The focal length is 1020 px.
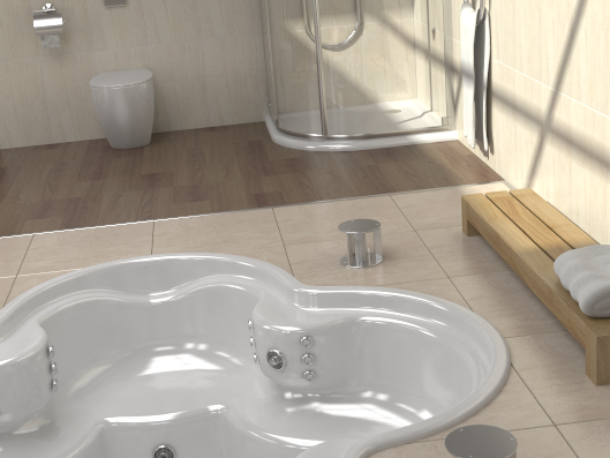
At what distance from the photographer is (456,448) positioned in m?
2.15

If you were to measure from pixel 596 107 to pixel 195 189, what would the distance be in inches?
77.9

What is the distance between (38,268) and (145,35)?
225 centimetres

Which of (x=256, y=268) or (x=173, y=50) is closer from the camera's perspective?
(x=256, y=268)

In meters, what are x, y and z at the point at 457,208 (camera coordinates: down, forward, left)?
(-0.08, 4.11, -0.61)

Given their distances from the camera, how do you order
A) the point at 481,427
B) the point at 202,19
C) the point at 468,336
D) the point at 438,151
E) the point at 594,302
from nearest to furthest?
the point at 481,427 → the point at 594,302 → the point at 468,336 → the point at 438,151 → the point at 202,19

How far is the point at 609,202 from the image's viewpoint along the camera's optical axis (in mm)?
3306

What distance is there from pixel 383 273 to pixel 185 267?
30.1 inches

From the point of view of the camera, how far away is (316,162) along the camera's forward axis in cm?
496

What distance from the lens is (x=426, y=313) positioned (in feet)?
10.5

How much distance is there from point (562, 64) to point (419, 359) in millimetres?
1177

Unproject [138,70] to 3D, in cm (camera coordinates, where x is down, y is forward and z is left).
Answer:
(-87, 562, 92)

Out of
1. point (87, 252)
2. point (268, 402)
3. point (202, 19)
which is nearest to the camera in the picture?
point (268, 402)

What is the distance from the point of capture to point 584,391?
2610mm

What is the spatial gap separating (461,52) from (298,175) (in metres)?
0.93

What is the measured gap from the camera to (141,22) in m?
5.66

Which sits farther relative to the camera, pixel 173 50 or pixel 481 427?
pixel 173 50

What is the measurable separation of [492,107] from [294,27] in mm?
1151

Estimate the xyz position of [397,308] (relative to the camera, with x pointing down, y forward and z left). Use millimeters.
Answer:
(253, 3274, -293)

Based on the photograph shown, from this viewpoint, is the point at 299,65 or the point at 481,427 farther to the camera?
the point at 299,65

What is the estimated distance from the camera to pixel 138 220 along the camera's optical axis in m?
4.28

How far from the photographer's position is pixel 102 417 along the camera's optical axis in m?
3.49

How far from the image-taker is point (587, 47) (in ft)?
11.0
